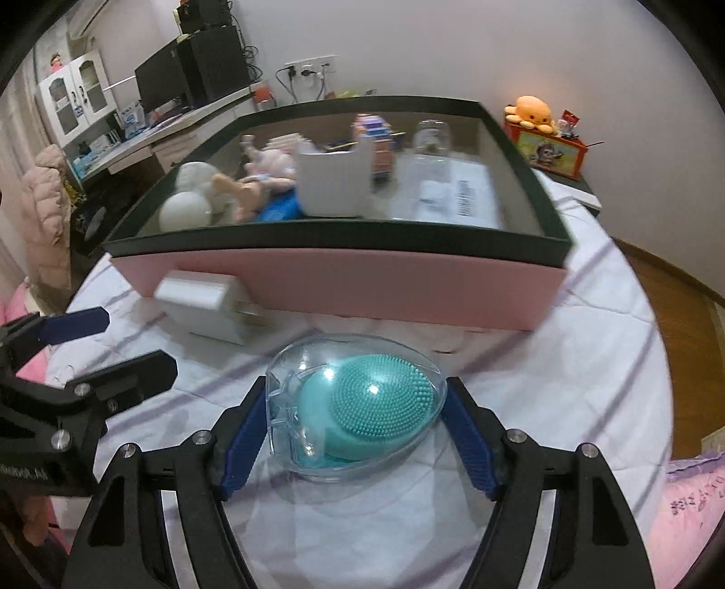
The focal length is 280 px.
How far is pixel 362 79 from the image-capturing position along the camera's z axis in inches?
34.96

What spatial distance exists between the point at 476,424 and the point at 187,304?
13.5 centimetres

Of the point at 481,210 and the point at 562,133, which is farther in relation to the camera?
the point at 562,133

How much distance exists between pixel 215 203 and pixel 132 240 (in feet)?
0.26

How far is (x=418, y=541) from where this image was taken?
7.8cm

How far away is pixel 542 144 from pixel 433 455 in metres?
1.10

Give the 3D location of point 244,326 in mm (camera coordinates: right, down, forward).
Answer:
(-59, 8, 139)

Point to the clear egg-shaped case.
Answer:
(358, 408)

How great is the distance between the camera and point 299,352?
4.36 inches

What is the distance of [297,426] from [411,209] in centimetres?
11.6

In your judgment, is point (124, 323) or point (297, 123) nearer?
point (124, 323)

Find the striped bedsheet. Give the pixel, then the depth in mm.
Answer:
[567,363], 109 mm

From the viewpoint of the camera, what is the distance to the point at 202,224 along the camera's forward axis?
0.18 meters

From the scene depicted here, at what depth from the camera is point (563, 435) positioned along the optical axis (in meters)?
0.09

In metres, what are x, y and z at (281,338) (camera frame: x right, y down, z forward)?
(-0.039, 0.014, 0.141)

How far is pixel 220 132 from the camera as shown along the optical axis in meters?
0.23

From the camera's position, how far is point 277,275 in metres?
0.13

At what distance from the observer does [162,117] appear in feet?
3.33
